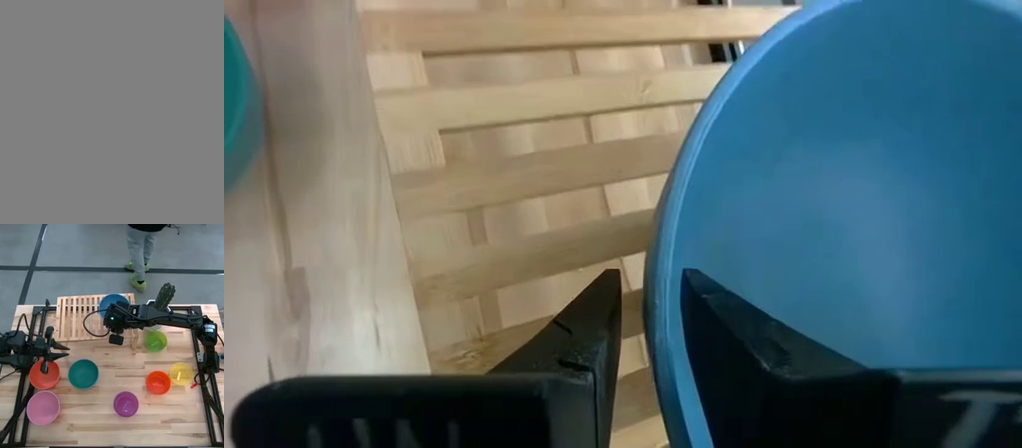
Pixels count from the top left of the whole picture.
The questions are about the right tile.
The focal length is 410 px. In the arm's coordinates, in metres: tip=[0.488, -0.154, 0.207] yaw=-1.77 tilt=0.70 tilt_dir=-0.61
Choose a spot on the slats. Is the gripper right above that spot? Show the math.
Slats: at (499, 168)
Spot straight below the gripper: (621, 300)
Gap right in the picture ≈ -0.044 m
Gap up in the picture ≈ 0.041 m
Picture right, in the arm's axes = (cos(yaw), sin(yaw)) = (cos(-1.77), sin(-1.77)) = (-0.198, -0.980)
Picture up, in the arm's axes = (-sin(yaw), cos(yaw)) = (0.980, -0.198)
Move = gap right × picture right + gap up × picture up = -0.044 × (-0.198, -0.980) + 0.041 × (0.980, -0.198) = (0.049, 0.035) m
Goal = tip + move = (0.488, -0.154) + (0.049, 0.035) = (0.537, -0.119) m
Length of the move = √(0.049² + 0.035²) = 0.060 m
Lined up (within 0.02 m)? 0.060 ≥ 0.02, so no
